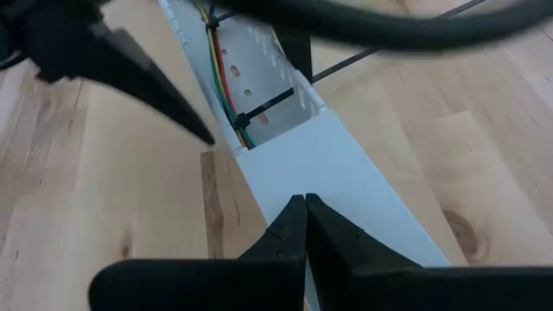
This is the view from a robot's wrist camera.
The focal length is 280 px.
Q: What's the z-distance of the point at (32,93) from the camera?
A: 19.7 cm
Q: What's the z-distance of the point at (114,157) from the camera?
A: 16.7 cm
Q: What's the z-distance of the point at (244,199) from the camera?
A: 14.6 cm
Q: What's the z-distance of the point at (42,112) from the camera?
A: 18.9 cm
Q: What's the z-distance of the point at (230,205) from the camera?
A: 14.6 cm
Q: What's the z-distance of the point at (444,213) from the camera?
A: 13.1 cm
